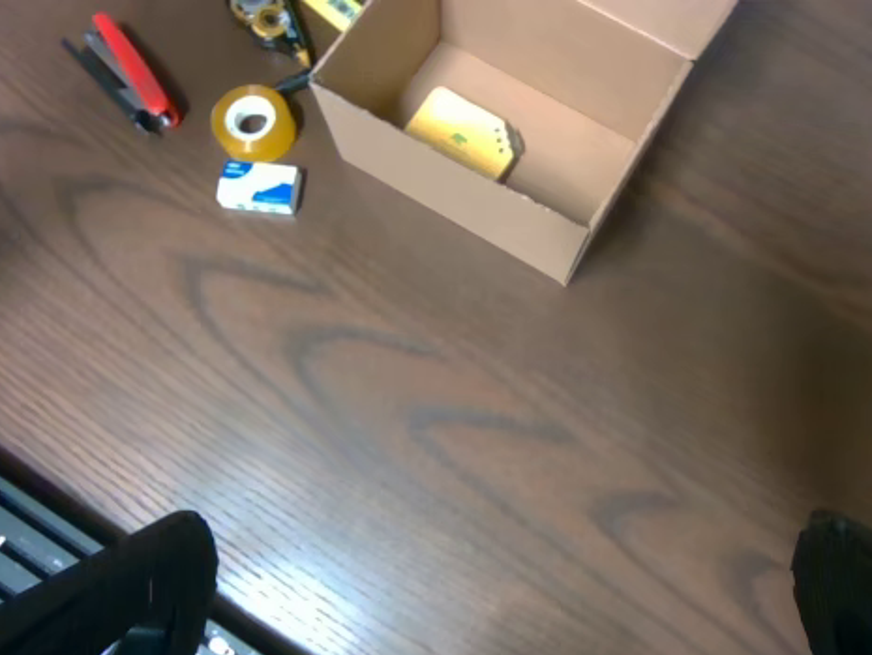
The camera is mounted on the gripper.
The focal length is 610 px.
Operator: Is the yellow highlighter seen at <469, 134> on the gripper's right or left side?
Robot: left
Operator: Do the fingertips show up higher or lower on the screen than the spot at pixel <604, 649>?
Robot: Higher
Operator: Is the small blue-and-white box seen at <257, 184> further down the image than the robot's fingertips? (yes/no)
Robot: No
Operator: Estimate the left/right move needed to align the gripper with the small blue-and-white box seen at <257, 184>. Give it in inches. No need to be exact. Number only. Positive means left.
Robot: 7
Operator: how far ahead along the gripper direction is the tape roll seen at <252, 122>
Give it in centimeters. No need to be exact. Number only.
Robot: 40
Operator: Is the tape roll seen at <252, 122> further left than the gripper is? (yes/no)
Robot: Yes
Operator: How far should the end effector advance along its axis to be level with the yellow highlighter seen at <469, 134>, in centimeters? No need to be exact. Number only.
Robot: 39
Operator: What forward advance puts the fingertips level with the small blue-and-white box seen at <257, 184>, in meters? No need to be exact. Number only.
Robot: 0.36
